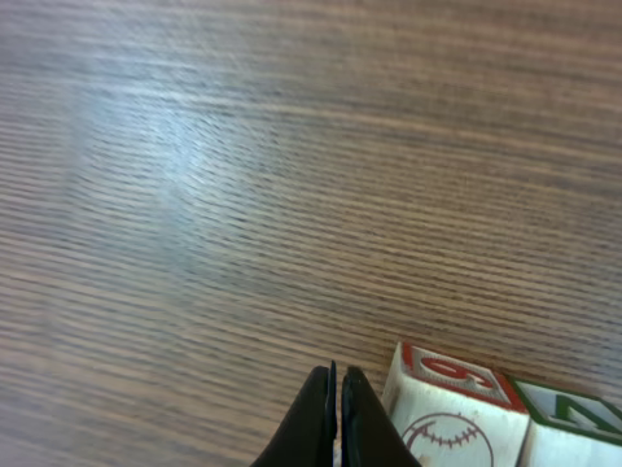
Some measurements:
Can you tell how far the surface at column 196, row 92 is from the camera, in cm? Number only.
13.1
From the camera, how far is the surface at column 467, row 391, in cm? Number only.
9.3
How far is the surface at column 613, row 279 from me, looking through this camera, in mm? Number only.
109
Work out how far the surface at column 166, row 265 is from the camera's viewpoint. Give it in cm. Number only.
13.5
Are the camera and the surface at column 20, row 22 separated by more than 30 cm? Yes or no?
no
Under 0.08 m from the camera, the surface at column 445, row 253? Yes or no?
no
